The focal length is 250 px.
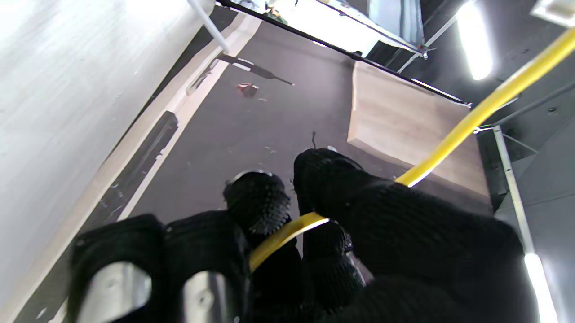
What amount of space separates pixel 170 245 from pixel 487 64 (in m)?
3.25

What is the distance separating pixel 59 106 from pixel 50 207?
0.540 ft

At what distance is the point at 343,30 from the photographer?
1518 mm

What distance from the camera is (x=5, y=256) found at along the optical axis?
0.31 metres

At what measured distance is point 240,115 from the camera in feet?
2.26

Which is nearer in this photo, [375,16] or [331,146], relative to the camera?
[331,146]

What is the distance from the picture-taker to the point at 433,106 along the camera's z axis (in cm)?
104.4

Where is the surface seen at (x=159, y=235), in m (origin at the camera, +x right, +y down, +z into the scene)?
(-0.034, 0.020, 0.067)

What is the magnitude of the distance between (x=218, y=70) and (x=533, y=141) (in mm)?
2851

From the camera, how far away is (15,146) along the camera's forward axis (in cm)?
27.0

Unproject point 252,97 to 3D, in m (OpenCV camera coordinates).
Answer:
(-0.094, -0.198, 0.739)

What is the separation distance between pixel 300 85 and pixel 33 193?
71.5cm

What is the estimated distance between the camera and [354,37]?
1559 mm

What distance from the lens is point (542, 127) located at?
216.3 cm

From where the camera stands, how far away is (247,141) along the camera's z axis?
0.65 meters

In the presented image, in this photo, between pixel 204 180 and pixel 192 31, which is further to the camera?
pixel 192 31

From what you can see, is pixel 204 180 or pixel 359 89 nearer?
pixel 204 180
